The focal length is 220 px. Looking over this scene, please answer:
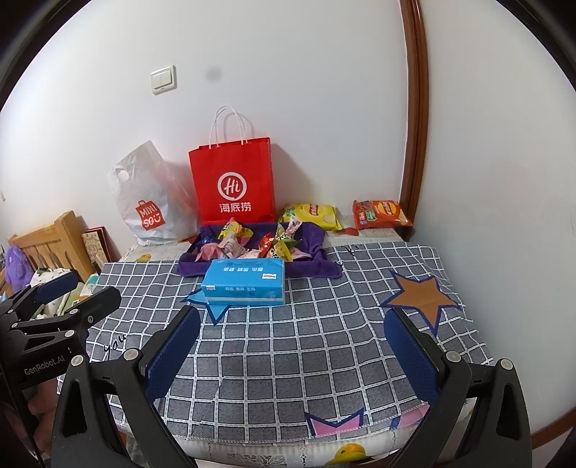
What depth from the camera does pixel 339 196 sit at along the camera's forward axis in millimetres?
730

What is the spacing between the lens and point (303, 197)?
728 millimetres

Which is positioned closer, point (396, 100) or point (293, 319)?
point (293, 319)

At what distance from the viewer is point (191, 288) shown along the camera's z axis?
448 millimetres

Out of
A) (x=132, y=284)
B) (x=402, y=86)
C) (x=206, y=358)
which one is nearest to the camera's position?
(x=206, y=358)

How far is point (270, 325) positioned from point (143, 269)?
0.39 m

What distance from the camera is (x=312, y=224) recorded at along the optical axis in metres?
0.62

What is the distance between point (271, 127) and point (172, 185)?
0.34m

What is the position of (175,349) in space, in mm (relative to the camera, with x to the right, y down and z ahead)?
(-50, 45, 78)

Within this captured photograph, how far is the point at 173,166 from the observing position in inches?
24.80

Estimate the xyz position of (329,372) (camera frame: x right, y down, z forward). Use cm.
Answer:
(5.5, 18.8, 28.5)

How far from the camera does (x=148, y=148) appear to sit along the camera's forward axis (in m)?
0.48

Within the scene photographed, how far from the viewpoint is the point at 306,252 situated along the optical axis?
0.53 metres

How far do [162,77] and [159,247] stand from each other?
552 millimetres

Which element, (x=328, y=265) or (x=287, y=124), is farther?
(x=287, y=124)

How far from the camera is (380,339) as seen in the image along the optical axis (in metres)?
0.32

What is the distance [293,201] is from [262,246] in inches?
10.32

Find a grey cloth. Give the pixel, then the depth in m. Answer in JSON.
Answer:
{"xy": [324, 359], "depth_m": 0.303}
